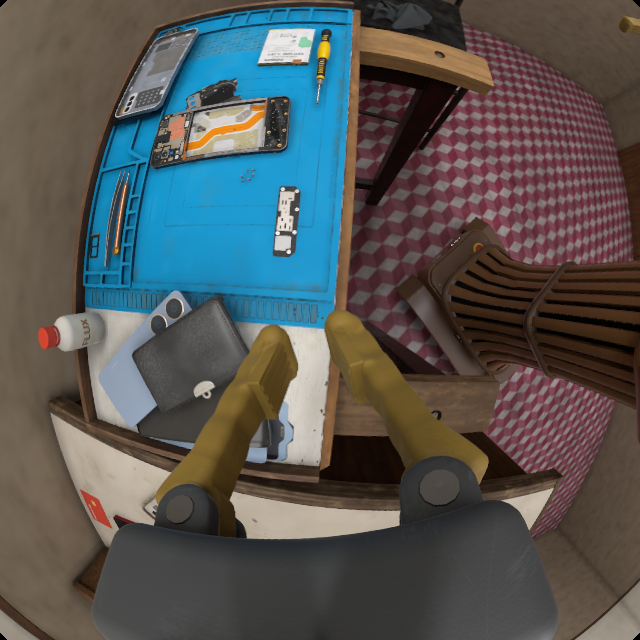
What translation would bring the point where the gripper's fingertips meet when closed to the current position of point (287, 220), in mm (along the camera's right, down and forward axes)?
(-25, -102, 99)

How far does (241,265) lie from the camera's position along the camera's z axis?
0.788 feet

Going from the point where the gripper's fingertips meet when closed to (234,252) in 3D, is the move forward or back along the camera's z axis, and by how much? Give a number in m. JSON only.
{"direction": "forward", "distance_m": 0.104}

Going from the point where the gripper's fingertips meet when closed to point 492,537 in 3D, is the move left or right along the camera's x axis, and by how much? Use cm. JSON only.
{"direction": "right", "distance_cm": 3.1}

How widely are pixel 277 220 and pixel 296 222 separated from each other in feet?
0.06

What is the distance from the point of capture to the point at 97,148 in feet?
0.68

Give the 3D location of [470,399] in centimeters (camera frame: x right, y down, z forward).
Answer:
(17.9, 9.4, 27.6)

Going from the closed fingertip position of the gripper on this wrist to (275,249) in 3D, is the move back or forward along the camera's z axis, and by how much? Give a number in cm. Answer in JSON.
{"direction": "forward", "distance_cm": 10.2}

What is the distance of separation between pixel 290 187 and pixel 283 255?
0.217 ft

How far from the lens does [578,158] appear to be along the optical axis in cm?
89.2

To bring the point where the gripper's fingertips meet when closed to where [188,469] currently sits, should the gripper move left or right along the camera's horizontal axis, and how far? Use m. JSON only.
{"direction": "left", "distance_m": 0.035}

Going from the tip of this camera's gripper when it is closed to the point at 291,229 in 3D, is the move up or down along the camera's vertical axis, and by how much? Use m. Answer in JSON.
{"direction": "up", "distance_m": 0.094}

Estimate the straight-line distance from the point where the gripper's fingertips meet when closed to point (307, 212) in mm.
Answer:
149

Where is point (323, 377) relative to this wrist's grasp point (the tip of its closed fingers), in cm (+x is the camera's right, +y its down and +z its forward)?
(0.8, 4.3, 11.9)

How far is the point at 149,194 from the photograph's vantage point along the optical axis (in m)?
0.23

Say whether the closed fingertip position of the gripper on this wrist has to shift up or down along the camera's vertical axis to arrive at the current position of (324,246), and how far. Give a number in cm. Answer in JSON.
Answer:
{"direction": "up", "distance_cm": 7.8}

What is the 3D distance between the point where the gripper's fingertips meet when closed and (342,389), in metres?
0.15

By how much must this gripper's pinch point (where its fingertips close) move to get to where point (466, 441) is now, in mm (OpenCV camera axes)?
(42, 19, -79)

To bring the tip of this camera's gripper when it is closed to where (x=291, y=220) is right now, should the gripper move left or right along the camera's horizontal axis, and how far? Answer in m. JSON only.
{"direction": "left", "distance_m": 0.021}
